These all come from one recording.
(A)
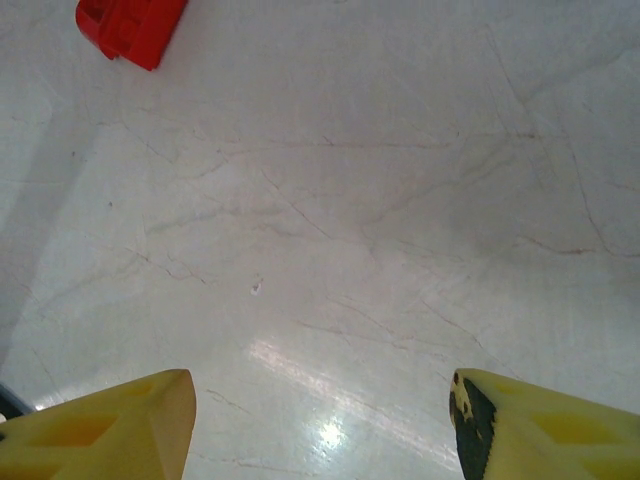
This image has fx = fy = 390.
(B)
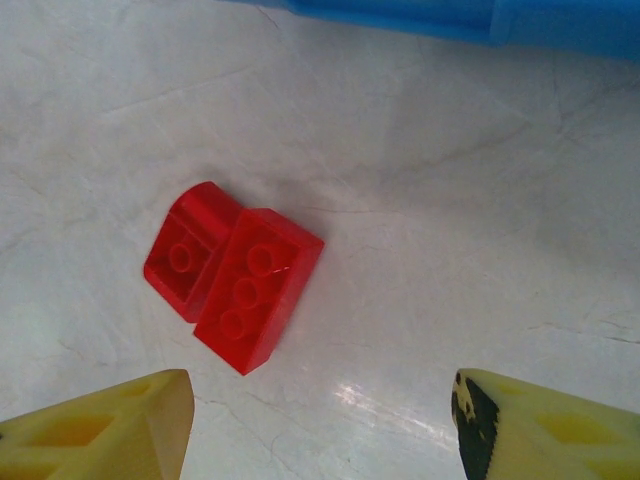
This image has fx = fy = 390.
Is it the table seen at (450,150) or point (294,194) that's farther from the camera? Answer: Point (294,194)
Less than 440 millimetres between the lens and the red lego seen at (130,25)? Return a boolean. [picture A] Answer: True
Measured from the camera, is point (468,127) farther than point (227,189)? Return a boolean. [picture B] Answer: False
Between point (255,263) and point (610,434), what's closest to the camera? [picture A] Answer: Point (610,434)
